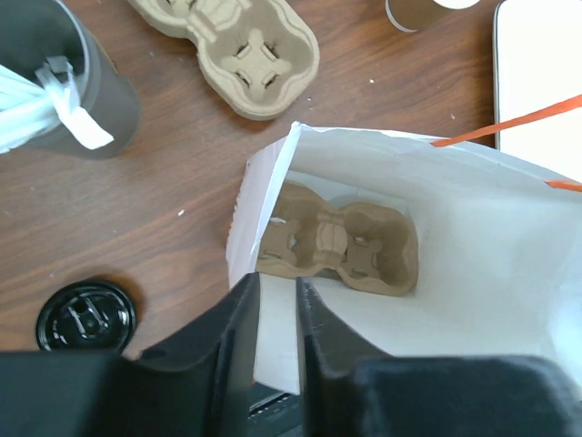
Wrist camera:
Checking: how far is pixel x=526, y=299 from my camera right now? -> 0.267 m
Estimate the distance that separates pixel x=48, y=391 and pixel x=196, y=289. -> 0.398 m
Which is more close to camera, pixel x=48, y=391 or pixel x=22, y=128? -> Pixel x=48, y=391
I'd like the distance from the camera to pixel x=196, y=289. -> 0.413 m
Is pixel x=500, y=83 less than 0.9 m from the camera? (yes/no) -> Yes
